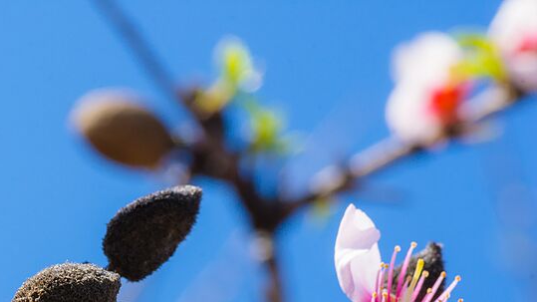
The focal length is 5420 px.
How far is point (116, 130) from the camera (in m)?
1.733
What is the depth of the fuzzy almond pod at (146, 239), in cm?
112.2
